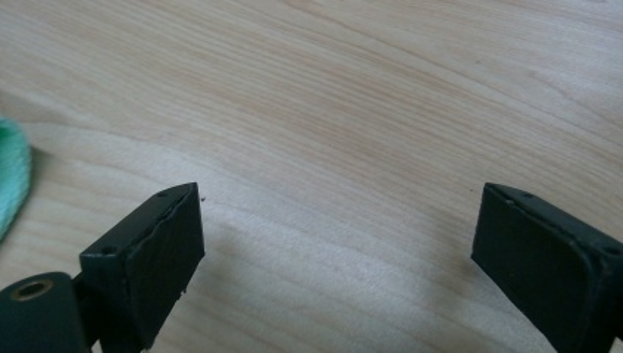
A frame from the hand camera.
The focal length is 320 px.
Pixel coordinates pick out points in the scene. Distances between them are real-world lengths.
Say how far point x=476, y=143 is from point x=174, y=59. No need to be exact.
around 13 cm
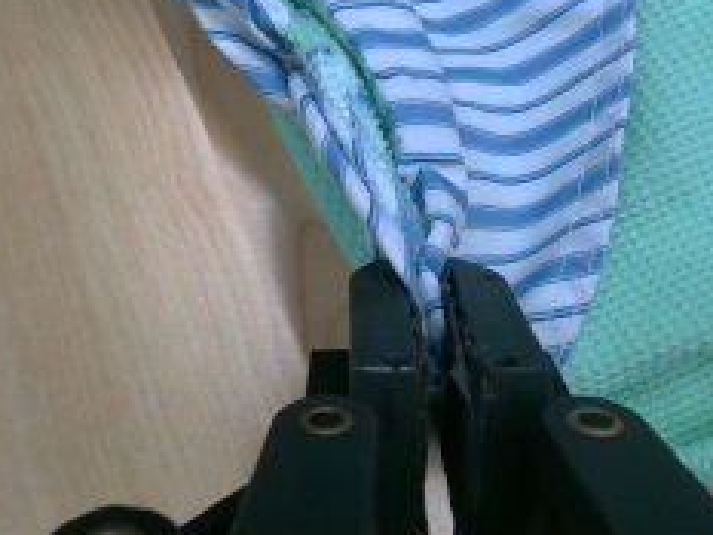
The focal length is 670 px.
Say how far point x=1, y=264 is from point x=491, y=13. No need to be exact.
around 11 cm
